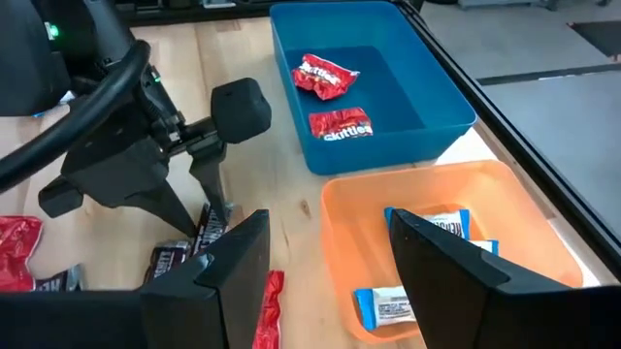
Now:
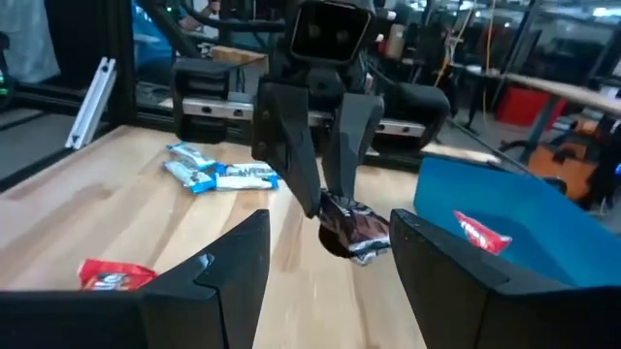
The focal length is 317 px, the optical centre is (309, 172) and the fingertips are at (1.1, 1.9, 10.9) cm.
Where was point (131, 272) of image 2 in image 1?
[2, 223]
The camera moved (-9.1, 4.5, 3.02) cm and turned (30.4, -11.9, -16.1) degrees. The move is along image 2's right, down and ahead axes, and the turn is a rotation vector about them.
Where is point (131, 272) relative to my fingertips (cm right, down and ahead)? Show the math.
Same point in image 1: (2, 223)
Lens distortion: small
With the camera's turn undone = (2, 223) rotated by (-30.4, 11.9, 16.1) degrees = (49, 312)
Disparity in x = 49 − 131 = -82 px
Pixels from centre = 49 − 309 = -260 px
Depth = (focal length × move right − pixels from centre × move ahead) ÷ disparity = (317 × (-9.1) − (-260) × 3.02) ÷ (-82) = (-2884.7 − (-785.2)) ÷ (-82) = -2099.5 ÷ (-82) = 25.6 cm
Right of the camera ≈ -14.5 cm
Down from the camera ≈ 8.2 cm
From the fingertips = (right, down, depth) − fingertips = (-14.5, 8.2, 25.6) − (1.1, 1.9, 10.9) = (-15.6, 6.3, 14.7) cm
Between the fingers? no
